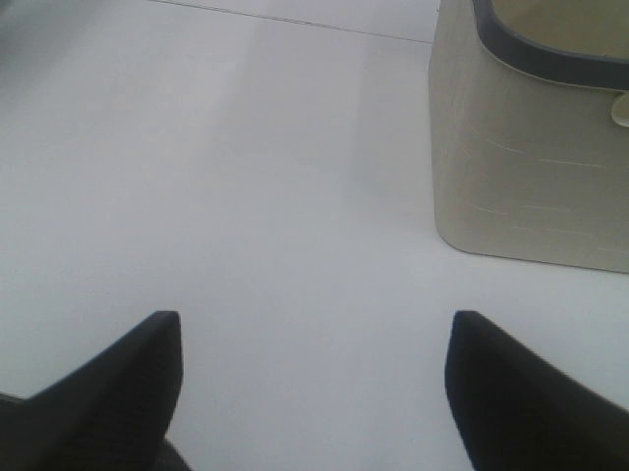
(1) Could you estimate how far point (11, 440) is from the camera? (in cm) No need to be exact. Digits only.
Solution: 7
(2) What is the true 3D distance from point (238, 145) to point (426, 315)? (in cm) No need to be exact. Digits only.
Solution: 27
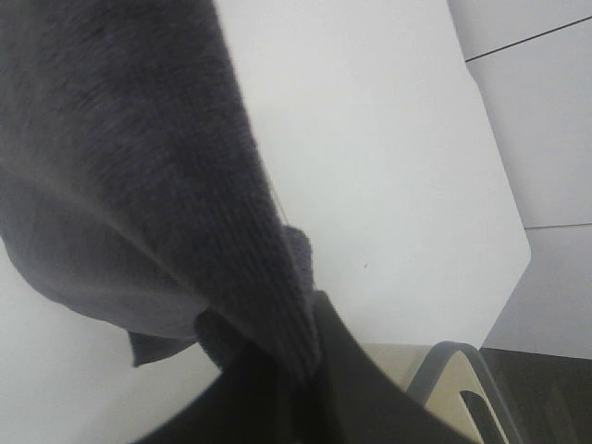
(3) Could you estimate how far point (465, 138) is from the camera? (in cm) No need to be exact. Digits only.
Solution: 89
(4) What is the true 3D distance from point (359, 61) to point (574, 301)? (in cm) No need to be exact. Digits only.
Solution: 62
